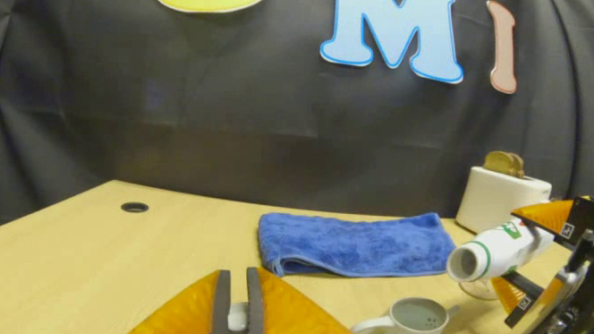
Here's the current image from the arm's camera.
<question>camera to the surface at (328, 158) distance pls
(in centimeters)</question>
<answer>I'd say 68.2 centimeters.</answer>
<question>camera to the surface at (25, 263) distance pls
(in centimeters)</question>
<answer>I'd say 21.8 centimeters.</answer>
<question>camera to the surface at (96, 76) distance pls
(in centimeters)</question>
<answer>I'd say 54.4 centimeters.</answer>
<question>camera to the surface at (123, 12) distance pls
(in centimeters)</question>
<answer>I'd say 51.3 centimeters.</answer>
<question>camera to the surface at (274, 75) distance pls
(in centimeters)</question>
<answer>I'd say 63.1 centimeters.</answer>
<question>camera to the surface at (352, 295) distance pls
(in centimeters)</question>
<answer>I'd say 35.6 centimeters.</answer>
